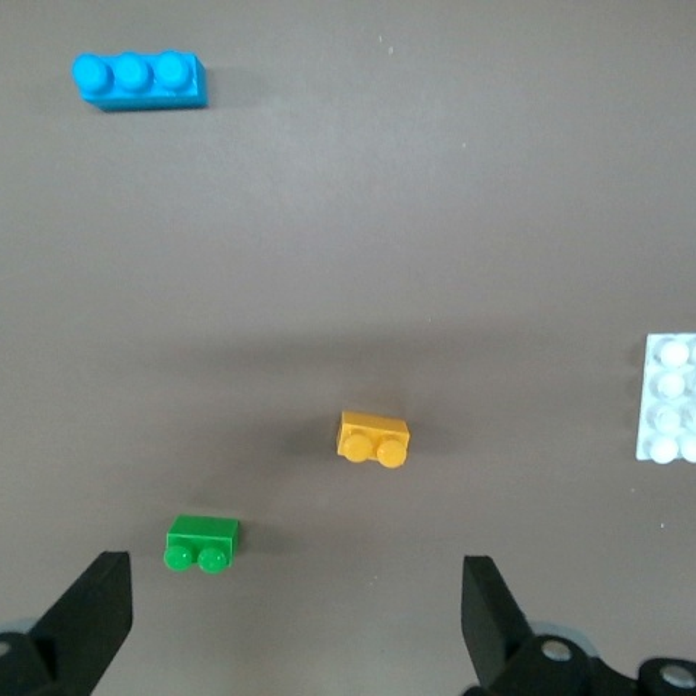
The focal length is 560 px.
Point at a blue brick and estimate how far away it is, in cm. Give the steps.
Position in the image: (129, 80)
Edges: (76, 83), (205, 78)
Size in pixels = √((205 - 76)² + (83 - 78)²) = 129 px
Actual size ≈ 9.8 cm
Depth = focal length · actual size / size in pixels = 560 · 9.8 / 129 = 42.5 cm
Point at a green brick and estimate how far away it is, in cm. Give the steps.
Position in the image: (203, 543)
Edges: (166, 541), (237, 547)
Size in pixels = √((237 - 166)² + (547 - 541)²) = 71 px
Actual size ≈ 6.7 cm
Depth = focal length · actual size / size in pixels = 560 · 6.7 / 71 = 52.8 cm
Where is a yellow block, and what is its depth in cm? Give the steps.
Position in the image: (377, 438)
Edges: (338, 434), (407, 445)
Size in pixels = √((407 - 338)² + (445 - 434)²) = 70 px
Actual size ≈ 6.3 cm
Depth = focal length · actual size / size in pixels = 560 · 6.3 / 70 = 50.4 cm
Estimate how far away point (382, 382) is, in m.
0.537
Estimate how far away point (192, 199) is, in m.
0.498
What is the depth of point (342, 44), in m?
0.472
